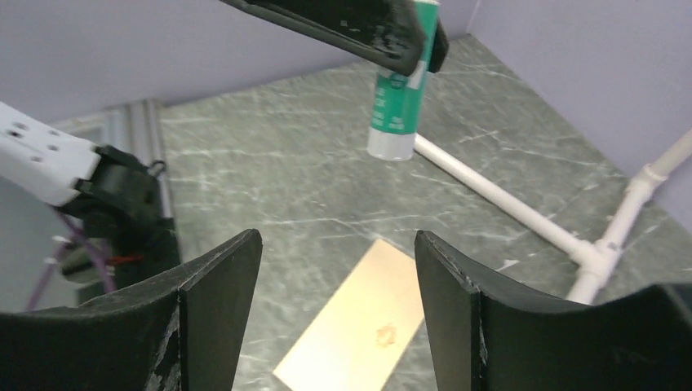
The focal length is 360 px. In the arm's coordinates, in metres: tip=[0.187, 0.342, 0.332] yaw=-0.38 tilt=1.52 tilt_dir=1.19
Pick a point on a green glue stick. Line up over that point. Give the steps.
Green glue stick: pixel (400, 90)
Going straight down, the gripper lands at: (347, 379)
Offset right in the image ≈ 0.024 m
Offset up in the image ≈ 0.034 m
Image right, in the arm's axes = (cos(yaw), sin(yaw)) = (cos(-0.38), sin(-0.38)) = (0.929, -0.371)
Image up, in the arm's axes = (-sin(yaw), cos(yaw)) = (0.371, 0.929)
Move = offset right * image right + offset up * image up = 0.024 * (0.929, -0.371) + 0.034 * (0.371, 0.929) = (0.035, 0.023) m
Target = tip + move = (0.187, 0.342) + (0.035, 0.023) = (0.222, 0.365) m
Distance to move = sqrt(0.035^2 + 0.023^2) = 0.042 m
Lined up before the move (within 0.02 m)? 0.042 >= 0.02, so no
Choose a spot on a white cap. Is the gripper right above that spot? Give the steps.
White cap: pixel (390, 147)
Going straight down, the gripper lands at: (347, 379)
Offset right in the image ≈ 0.021 m
Offset up in the image ≈ 0.026 m
Image right, in the arm's axes = (cos(yaw), sin(yaw)) = (cos(-0.38), sin(-0.38)) = (0.929, -0.371)
Image up, in the arm's axes = (-sin(yaw), cos(yaw)) = (0.371, 0.929)
Move = offset right * image right + offset up * image up = 0.021 * (0.929, -0.371) + 0.026 * (0.371, 0.929) = (0.029, 0.016) m
Target = tip + move = (0.187, 0.342) + (0.029, 0.016) = (0.216, 0.358) m
Distance to move = sqrt(0.029^2 + 0.016^2) = 0.033 m
Lined up (within 0.02 m)? 0.033 >= 0.02, so no
